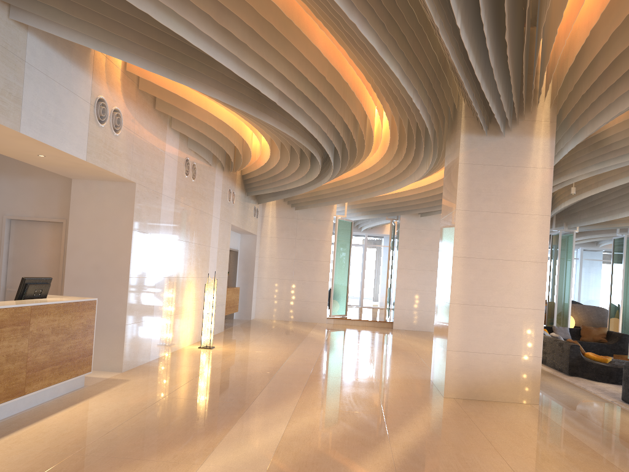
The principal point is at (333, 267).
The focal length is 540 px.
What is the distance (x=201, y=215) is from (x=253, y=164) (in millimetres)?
2969

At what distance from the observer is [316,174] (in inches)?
436

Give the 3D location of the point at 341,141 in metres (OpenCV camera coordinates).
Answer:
(0.14, -2.20, 9.50)

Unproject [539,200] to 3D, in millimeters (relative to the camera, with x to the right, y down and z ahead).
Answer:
(2727, -886, 7225)

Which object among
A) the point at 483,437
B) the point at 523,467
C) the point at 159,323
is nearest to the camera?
the point at 523,467

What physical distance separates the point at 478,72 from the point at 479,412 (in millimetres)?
3843

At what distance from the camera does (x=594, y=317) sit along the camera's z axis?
19198 mm

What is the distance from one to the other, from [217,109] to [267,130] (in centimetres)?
92

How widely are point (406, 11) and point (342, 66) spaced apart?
5.88 ft

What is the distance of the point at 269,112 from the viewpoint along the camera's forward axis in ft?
23.9

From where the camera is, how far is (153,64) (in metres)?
5.69

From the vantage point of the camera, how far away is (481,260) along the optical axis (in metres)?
7.24

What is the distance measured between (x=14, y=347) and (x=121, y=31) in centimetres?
314

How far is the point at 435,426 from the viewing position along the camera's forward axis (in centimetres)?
573

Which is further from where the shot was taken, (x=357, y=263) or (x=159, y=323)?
(x=357, y=263)

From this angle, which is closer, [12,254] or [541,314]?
[541,314]

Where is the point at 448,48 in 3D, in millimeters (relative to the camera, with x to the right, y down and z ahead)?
(985, -1866, 4653)

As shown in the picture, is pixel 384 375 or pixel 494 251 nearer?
pixel 494 251

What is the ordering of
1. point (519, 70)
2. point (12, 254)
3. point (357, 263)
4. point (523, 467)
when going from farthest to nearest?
point (357, 263)
point (12, 254)
point (519, 70)
point (523, 467)

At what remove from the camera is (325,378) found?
26.2 feet

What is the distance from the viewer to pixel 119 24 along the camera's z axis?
5.21m

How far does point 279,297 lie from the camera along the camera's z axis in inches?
679

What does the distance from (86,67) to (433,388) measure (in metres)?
5.98
